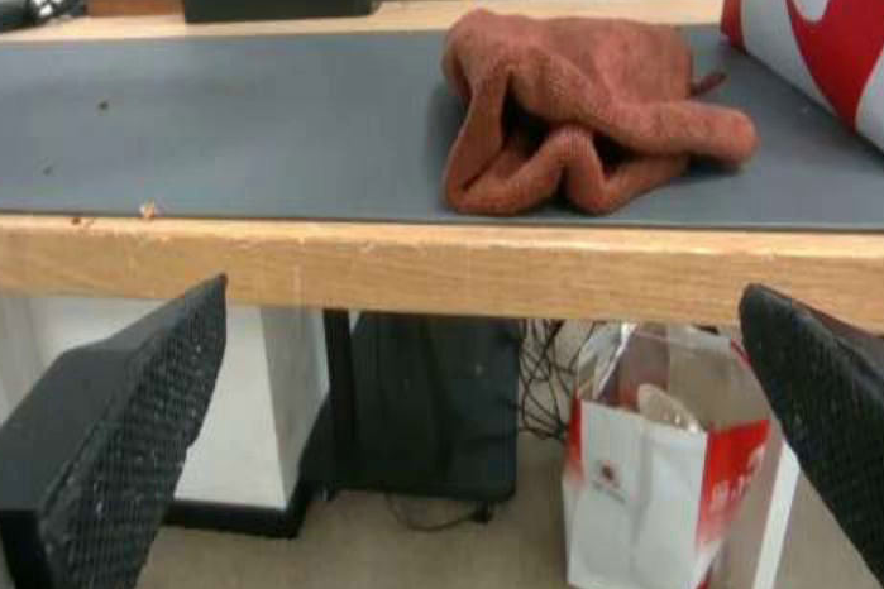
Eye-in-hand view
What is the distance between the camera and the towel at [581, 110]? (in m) 0.214 metres.
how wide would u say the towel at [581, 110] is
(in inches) Looks like 3.0 inches.
